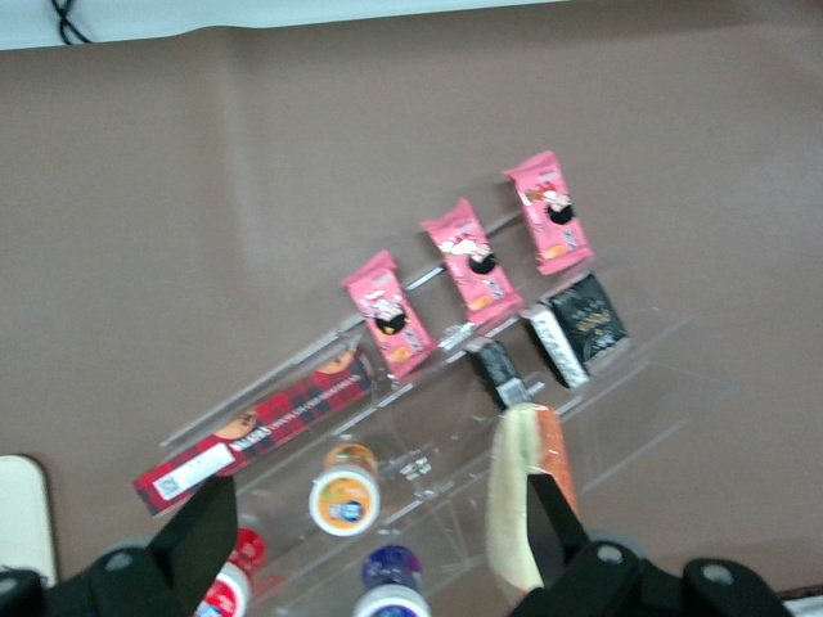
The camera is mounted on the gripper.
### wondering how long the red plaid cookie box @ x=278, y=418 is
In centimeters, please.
Approx. 24.2 centimetres.

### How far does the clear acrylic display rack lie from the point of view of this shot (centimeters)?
Approx. 57.4 centimetres.

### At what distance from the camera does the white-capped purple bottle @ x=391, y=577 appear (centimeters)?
Approx. 38.2 centimetres.

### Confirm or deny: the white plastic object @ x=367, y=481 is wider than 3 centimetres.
Yes.

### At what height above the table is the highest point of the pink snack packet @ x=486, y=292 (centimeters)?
Approx. 7.0 centimetres.

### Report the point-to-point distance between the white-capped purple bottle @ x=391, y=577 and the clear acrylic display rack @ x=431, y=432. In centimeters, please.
Approx. 20.7 centimetres.

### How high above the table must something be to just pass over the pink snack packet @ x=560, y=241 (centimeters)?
Approx. 6.9 centimetres.

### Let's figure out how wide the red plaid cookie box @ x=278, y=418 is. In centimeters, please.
Approx. 4.3 centimetres.

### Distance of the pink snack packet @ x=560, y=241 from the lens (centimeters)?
Approx. 51.4 centimetres.

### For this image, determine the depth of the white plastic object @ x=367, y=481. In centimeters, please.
Approx. 40.5 centimetres.

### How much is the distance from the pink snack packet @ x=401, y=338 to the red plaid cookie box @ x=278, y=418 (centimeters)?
Approx. 14.2 centimetres.

